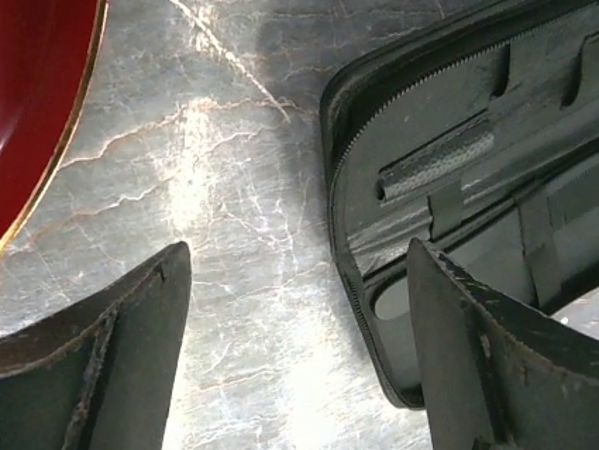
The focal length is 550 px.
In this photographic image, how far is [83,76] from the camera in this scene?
0.15m

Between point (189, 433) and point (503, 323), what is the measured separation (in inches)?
8.65

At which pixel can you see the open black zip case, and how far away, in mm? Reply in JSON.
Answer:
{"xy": [522, 141], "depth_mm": 258}

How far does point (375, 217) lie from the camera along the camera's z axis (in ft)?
0.79

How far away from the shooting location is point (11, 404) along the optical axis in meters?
0.06

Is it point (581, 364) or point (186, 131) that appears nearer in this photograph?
point (581, 364)

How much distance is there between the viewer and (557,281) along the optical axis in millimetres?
314

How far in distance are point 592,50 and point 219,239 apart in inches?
7.00

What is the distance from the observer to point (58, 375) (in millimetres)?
72

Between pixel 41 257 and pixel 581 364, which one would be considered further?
pixel 41 257

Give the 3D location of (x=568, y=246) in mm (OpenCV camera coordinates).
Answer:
(152, 12, 311)

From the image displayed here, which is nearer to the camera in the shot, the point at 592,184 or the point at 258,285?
the point at 258,285

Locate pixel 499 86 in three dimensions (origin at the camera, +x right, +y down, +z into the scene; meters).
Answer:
(0.079, -0.055, 0.213)

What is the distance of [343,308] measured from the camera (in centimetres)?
27.8

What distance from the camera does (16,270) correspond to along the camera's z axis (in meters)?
0.20

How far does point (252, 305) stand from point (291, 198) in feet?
0.18

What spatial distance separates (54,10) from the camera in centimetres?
15.2

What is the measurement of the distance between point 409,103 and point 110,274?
0.420 ft
